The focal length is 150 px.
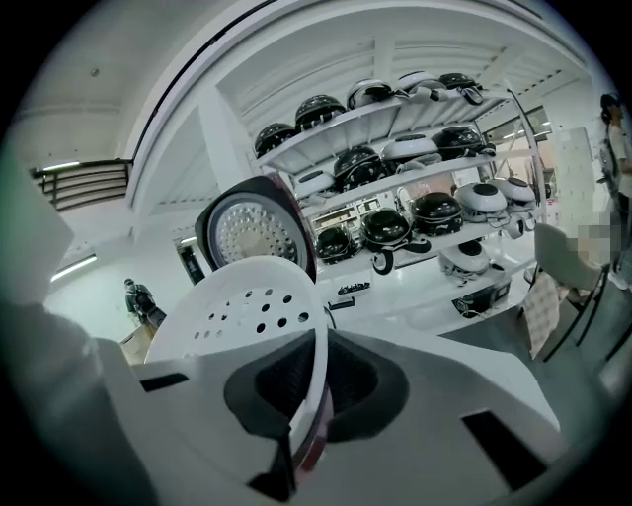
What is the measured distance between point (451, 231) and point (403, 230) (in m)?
0.317

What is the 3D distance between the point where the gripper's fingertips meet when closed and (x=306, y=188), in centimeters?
89.8

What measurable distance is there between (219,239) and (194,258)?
21.875 ft

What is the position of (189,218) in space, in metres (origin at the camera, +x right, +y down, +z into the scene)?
(-3.673, -1.079, 3.355)

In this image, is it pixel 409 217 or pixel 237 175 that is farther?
pixel 409 217

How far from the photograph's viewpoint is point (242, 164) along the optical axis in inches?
31.22

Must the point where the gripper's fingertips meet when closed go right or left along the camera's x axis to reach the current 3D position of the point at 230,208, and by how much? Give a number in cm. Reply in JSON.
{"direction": "left", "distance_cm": 16.7}

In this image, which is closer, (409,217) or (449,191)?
(409,217)

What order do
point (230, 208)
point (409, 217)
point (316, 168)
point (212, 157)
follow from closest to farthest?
point (230, 208) < point (212, 157) < point (409, 217) < point (316, 168)

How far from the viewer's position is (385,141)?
107.3 centimetres

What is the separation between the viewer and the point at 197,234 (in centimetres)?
28.7

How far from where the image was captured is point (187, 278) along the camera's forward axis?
3319 mm

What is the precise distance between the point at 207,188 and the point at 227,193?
3.425 metres

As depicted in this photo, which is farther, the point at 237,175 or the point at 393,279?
the point at 393,279

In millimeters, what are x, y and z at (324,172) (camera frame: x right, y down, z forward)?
(31, -548, 889)

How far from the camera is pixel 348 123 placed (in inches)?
28.21

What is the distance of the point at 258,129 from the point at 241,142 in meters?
1.359

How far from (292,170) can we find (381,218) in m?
0.923

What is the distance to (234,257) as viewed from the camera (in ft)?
1.034

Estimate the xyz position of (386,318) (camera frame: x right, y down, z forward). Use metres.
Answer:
(0.478, 0.439, 0.972)

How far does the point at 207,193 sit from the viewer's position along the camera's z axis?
2.739 metres

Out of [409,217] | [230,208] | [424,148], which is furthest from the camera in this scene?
[409,217]

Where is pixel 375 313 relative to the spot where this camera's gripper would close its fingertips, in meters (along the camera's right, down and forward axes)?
(0.416, 0.359, 0.908)

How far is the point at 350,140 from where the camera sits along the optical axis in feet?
3.284

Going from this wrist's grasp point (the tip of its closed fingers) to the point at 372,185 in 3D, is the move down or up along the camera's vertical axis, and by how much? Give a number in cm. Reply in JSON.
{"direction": "up", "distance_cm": 44.1}

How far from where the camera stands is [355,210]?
604.9 cm

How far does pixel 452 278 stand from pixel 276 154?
1528mm
